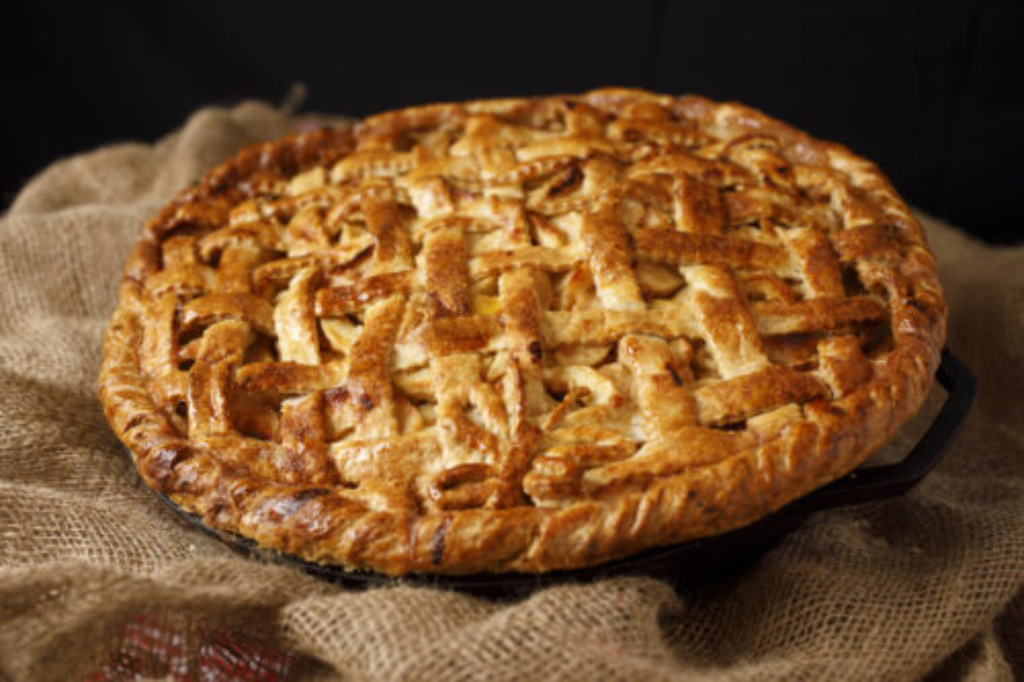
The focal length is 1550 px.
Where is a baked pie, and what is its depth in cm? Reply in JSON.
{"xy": [519, 334], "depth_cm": 49.9}
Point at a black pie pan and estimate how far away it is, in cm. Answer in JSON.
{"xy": [689, 551], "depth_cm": 46.2}
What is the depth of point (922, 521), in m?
0.534
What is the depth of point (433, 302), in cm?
51.8
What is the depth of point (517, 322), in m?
0.503
